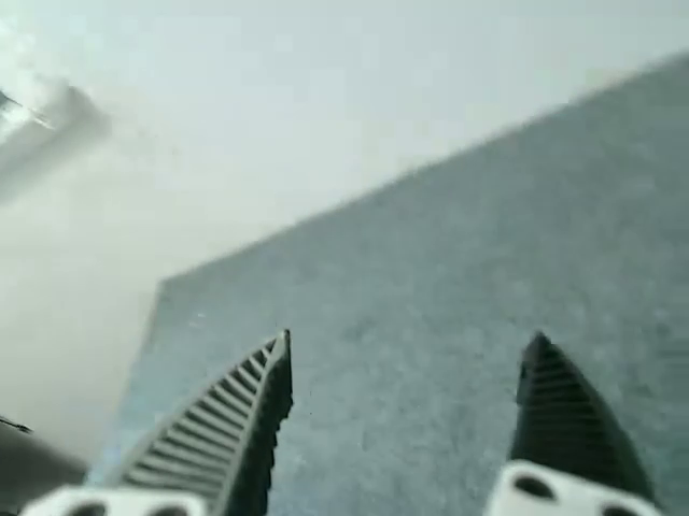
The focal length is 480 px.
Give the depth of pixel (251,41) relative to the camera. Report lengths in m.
Roughly 0.441 meters.
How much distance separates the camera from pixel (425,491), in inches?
Roughly 12.2 inches.
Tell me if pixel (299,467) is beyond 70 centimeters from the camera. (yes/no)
No.
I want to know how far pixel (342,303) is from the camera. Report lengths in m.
Roughly 0.459 meters.
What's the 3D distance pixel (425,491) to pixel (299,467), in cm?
Roughly 10.5 centimeters.
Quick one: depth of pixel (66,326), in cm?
Roughly 75.3 centimeters.
